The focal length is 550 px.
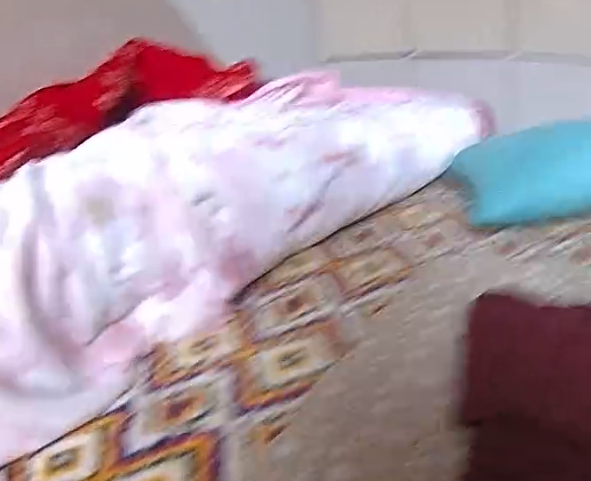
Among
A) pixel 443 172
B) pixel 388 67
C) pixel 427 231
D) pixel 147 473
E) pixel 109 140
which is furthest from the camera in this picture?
pixel 388 67

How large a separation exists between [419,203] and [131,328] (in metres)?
0.640

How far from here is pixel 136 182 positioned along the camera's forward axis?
65.3 cm

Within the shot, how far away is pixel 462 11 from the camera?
2020 millimetres

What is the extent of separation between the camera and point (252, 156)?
76.7 cm

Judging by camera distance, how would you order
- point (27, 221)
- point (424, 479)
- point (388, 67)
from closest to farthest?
1. point (424, 479)
2. point (27, 221)
3. point (388, 67)

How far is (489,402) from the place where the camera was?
1.335ft

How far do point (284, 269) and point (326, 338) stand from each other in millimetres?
230

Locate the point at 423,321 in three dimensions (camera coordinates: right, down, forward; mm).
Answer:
(148, 93, 619)

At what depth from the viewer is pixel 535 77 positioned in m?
1.972

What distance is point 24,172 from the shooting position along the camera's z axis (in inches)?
23.33

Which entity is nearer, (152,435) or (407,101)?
(152,435)

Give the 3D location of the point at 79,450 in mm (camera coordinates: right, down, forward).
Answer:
(-230, 195, 499)

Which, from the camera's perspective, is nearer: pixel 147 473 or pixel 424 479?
pixel 424 479

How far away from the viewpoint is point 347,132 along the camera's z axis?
928 mm

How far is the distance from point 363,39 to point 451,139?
126.0 cm

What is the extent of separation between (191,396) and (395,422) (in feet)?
0.726

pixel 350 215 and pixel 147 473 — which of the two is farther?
pixel 350 215

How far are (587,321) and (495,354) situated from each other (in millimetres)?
127

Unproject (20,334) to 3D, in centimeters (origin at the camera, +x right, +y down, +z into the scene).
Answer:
(-28.6, 7.8, 50.7)

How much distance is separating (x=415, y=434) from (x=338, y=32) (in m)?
2.161

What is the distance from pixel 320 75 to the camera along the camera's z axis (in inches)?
54.17

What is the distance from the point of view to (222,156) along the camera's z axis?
736 millimetres
